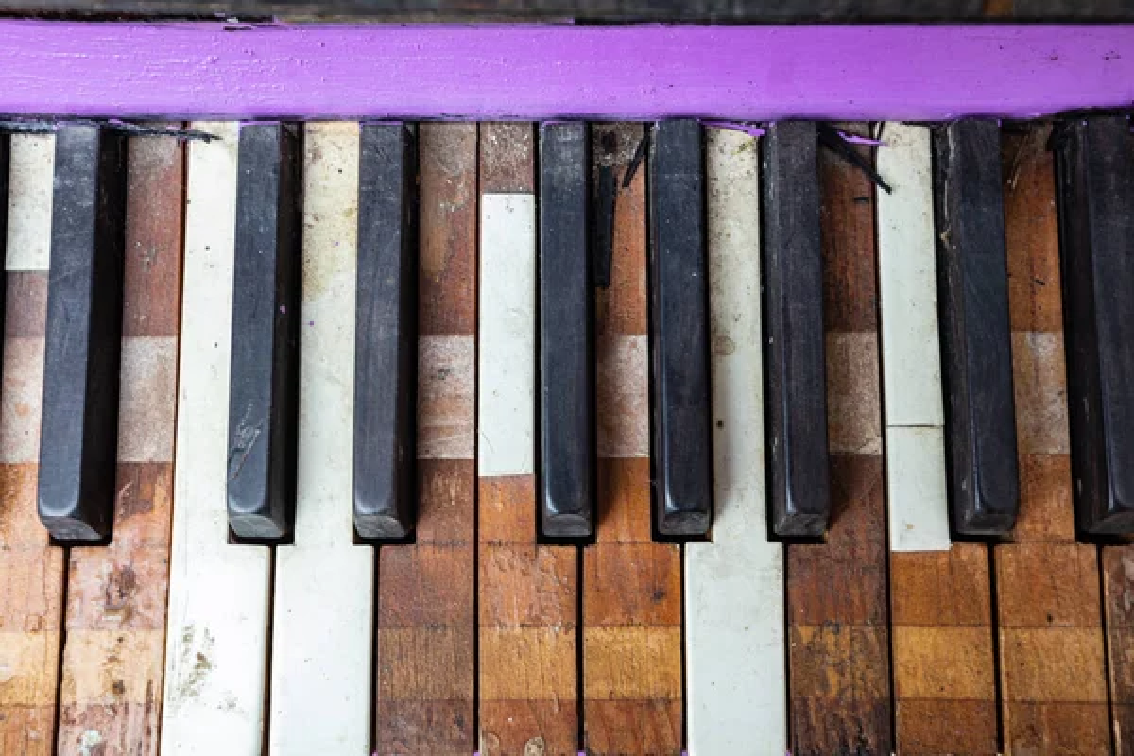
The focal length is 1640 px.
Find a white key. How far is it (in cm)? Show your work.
Pixel: (911, 343)
Edge pixels: (900, 123), (919, 550)
Size in the image = sqrt((919 - 900)^2 + (550 - 123)^2) = 427 px
Actual size ≈ 9.8 cm
Depth = focal length * actual size / size in the image = 1640 * 9.8 / 427 = 37.6 cm
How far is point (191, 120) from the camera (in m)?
0.380
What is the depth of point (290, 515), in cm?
37.1
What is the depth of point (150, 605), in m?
0.370
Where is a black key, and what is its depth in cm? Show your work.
Pixel: (263, 335)
Edge pixels: (259, 535), (271, 123)
Size in the image = sqrt((271 - 259)^2 + (535 - 123)^2) = 412 px
Actual size ≈ 9.3 cm
Depth = focal length * actual size / size in the image = 1640 * 9.3 / 412 = 37.0 cm
